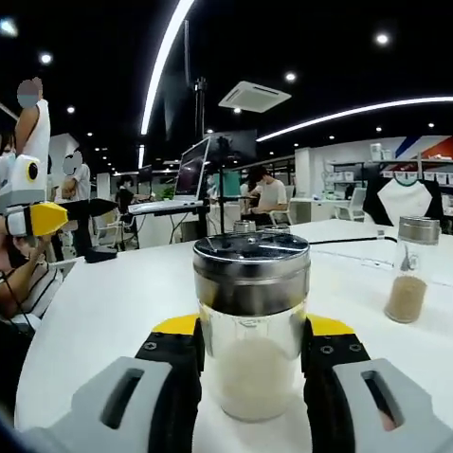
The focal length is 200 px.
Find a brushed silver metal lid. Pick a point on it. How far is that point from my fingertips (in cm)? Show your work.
Where the fingertips would meet: pixel (270, 308), depth ≈ 12.8 cm
Brushed silver metal lid: pixel (249, 255), depth ≈ 7.6 cm
Forward = object depth - fingertip depth = 7.6 - 12.8 = -5.2 cm
Right of the fingertips ≈ -1.3 cm
Down from the fingertips ≈ -4.4 cm
Total distance = √(forward² + right² + down²) = √((-5.2)² + (-1.3)² + (-4.4)²) = 6.9 cm
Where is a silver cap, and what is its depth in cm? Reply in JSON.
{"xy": [418, 229], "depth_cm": 15.6}
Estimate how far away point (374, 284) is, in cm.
27.4
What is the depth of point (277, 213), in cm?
253.3
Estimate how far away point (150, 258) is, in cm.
44.3
